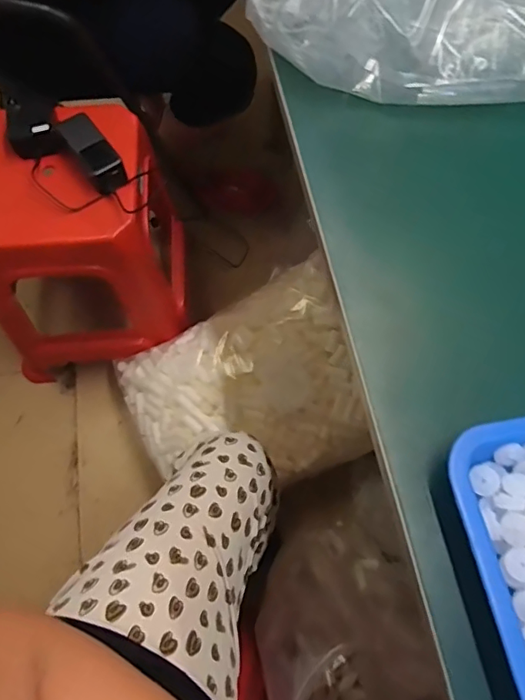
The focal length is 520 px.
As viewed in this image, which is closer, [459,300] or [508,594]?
[508,594]

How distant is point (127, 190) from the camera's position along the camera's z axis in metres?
0.817

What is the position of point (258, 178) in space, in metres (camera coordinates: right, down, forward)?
(-0.012, -0.463, 1.365)

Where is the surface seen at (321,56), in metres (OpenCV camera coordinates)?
(0.063, -0.318, 0.542)

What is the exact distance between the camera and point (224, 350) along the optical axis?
0.970m

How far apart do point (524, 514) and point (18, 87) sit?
43.91 inches

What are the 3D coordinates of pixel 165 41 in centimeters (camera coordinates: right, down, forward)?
(-21.0, -66.7, 106.9)

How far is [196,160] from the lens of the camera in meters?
1.289

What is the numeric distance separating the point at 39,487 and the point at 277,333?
630 mm

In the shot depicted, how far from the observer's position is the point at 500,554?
370 millimetres

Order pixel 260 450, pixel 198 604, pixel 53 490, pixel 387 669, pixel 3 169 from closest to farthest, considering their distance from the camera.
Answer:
pixel 198 604 → pixel 260 450 → pixel 387 669 → pixel 3 169 → pixel 53 490

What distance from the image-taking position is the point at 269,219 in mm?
1429

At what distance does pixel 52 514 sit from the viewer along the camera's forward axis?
1.110 meters

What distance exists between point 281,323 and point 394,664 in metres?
0.558

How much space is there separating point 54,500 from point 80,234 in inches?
24.19

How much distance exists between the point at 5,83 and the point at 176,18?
38.2 cm

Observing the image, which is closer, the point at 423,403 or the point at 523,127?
the point at 523,127

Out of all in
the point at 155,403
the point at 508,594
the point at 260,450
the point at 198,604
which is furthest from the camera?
the point at 155,403

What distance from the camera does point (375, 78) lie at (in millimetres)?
528

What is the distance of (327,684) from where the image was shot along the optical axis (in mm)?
823

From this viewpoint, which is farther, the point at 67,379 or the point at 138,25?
the point at 67,379

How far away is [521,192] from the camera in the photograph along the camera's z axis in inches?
22.69

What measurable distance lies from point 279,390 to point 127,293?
340 mm
